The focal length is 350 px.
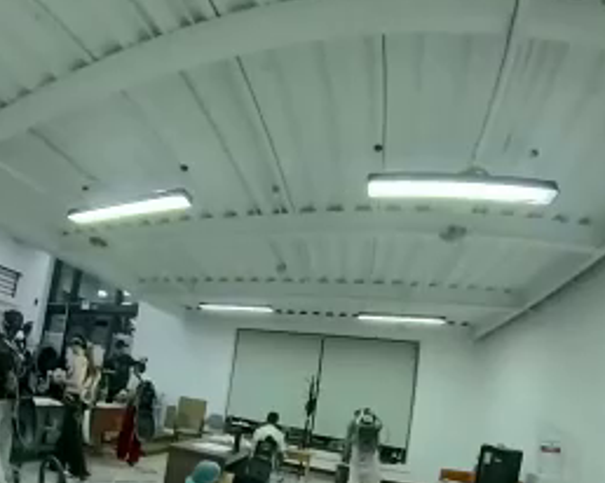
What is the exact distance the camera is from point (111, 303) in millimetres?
4355

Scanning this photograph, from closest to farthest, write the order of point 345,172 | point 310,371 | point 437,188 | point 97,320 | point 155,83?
point 155,83
point 437,188
point 345,172
point 97,320
point 310,371

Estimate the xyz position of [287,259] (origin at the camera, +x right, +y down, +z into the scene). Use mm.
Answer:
(-170, 198, 4222)

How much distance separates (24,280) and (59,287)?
0.605m

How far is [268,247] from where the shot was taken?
155.40 inches

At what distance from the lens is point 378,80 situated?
1.971 m

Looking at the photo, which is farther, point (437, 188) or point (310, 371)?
point (310, 371)

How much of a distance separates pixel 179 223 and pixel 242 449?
2.182 metres

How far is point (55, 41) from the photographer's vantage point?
1519 millimetres

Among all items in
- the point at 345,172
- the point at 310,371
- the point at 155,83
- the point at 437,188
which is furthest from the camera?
the point at 310,371

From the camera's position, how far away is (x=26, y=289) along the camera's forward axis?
405.5 cm

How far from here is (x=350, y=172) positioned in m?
2.703

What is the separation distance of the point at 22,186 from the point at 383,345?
16.430 ft

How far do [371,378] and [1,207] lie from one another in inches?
206.27

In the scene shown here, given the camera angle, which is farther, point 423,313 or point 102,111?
point 423,313

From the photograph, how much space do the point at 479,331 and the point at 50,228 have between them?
5.782 m

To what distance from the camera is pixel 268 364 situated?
5.158 metres

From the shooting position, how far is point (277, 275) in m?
4.725

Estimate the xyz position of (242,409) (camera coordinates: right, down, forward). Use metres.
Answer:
(-0.779, 2.479, 4.878)

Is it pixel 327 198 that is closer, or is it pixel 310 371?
pixel 327 198

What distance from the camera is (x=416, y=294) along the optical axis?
4576mm

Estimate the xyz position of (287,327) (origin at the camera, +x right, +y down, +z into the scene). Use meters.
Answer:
(-0.194, 1.277, 5.402)

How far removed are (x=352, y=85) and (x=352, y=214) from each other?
1.248m
